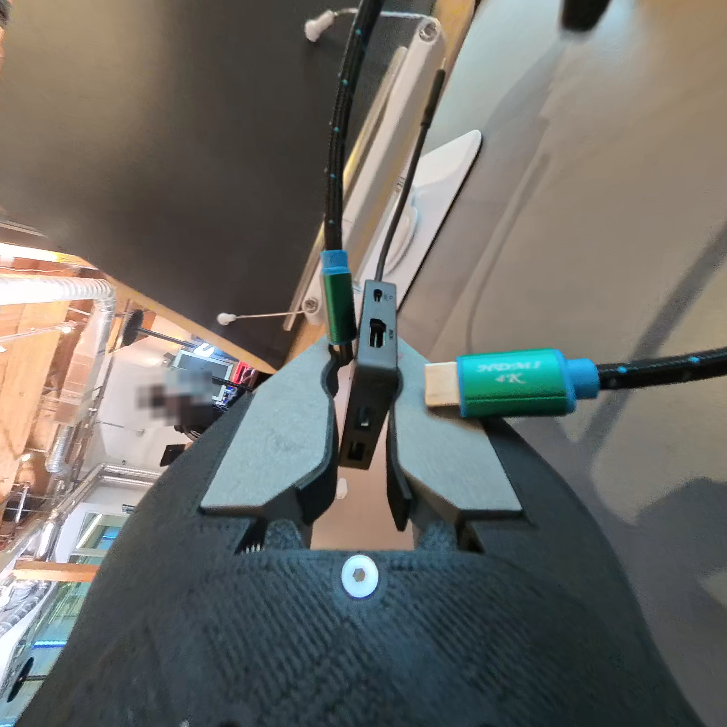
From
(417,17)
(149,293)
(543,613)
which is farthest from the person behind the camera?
(149,293)

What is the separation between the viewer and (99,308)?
4397mm

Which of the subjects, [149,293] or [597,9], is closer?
[597,9]

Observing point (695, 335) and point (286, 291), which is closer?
point (695, 335)

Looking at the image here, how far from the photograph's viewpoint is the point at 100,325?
4.442 meters

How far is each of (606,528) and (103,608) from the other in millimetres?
140

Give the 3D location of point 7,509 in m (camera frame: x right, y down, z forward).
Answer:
(-5.386, 2.202, 4.613)

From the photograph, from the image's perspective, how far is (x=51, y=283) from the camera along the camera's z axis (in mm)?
2997

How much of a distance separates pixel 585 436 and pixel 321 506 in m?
0.110

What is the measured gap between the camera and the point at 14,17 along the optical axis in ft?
1.039

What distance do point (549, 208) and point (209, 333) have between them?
276mm

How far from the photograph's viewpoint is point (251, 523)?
6.1cm

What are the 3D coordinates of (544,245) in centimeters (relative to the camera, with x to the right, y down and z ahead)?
(10.2, -6.7, 17.2)

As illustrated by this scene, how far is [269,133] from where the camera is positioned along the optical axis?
241 mm

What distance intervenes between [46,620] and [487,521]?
8.000 meters

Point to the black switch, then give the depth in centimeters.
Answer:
[373, 377], 9.2 centimeters

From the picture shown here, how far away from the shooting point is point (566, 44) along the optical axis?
0.701 feet

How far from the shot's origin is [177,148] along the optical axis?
0.862 feet
